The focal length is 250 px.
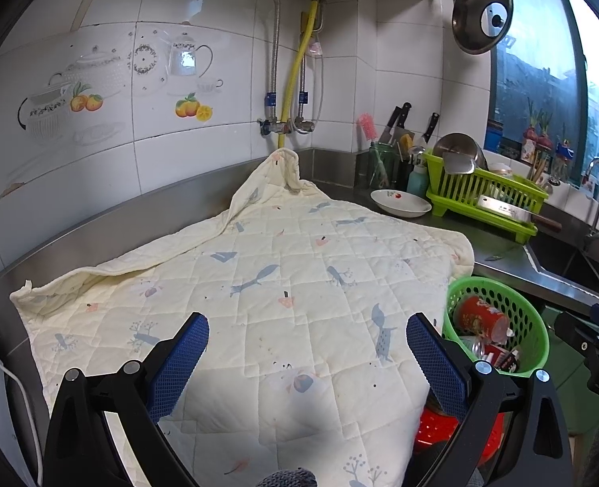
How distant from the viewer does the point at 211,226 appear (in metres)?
0.51

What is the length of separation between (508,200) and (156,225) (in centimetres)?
89.1

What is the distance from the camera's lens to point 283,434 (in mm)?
178

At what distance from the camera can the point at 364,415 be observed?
0.19 m

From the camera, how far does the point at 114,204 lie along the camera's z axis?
14.23 inches

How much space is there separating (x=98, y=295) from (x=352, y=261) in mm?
454

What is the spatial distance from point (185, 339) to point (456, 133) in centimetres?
82.0

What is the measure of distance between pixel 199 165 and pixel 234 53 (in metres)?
0.30

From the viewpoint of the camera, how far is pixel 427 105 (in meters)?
0.77

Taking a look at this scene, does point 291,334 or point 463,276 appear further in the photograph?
point 463,276

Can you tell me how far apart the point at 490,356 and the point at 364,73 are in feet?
3.07

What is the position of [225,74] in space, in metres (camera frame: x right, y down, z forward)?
(-0.179, -0.399, 0.467)

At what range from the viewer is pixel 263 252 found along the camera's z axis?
45.0 cm

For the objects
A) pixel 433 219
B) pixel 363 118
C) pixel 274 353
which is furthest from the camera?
pixel 363 118

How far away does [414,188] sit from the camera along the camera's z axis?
74.6 cm

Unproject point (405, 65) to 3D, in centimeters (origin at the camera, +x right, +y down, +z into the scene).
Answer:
(41.8, -72.1, 73.4)

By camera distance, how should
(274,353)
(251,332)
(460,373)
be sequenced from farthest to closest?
(251,332), (274,353), (460,373)

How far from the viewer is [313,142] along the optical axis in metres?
0.87

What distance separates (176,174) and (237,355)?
15.57 inches

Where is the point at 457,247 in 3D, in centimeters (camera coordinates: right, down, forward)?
(34.8, 0.8, 46.4)

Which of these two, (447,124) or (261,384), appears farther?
(447,124)

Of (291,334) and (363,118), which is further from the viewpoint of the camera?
(363,118)

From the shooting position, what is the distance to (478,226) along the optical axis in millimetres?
617
